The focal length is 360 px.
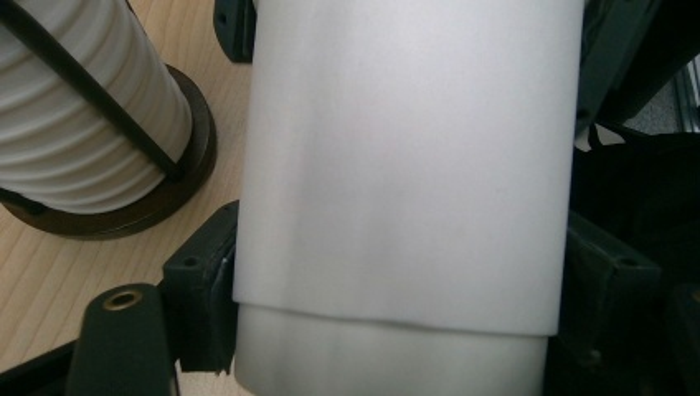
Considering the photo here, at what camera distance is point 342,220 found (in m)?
0.061

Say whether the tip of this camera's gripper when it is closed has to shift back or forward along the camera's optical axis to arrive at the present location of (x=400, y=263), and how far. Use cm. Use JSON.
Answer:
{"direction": "back", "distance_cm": 5.3}

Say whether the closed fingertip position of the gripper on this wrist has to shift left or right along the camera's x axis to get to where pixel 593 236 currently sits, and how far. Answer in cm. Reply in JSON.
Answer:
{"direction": "right", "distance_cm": 4.0}

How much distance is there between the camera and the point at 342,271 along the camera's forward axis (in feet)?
0.200

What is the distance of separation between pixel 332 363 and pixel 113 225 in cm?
15.3

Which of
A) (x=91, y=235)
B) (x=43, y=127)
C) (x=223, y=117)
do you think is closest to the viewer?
(x=43, y=127)

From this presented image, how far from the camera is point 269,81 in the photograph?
68 mm

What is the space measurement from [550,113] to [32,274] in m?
0.218

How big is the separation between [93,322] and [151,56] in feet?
0.411

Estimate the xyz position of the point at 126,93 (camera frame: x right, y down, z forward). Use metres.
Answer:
(-0.082, -0.038, 0.130)

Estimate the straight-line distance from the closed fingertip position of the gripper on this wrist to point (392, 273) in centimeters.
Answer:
5.3

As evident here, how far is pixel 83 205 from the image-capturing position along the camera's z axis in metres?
0.158

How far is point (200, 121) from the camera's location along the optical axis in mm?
191

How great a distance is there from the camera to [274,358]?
0.216 feet

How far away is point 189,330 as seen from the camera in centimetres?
7.0

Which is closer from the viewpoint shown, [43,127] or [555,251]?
[555,251]

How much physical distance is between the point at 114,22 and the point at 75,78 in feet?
0.095

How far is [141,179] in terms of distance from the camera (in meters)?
0.163

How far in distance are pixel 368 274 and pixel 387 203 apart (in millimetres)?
12

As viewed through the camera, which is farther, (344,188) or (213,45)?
(213,45)

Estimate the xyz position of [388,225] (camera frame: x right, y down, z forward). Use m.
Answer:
(0.007, 0.005, 0.060)

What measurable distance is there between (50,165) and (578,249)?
0.166 m

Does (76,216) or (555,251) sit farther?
(76,216)

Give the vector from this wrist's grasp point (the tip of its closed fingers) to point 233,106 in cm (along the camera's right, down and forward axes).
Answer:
(-7.8, -6.0, 9.6)

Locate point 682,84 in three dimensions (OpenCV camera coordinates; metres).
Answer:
(1.003, -0.338, 1.067)

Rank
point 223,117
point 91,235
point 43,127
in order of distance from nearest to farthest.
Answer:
1. point 43,127
2. point 91,235
3. point 223,117

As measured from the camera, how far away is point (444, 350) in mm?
59
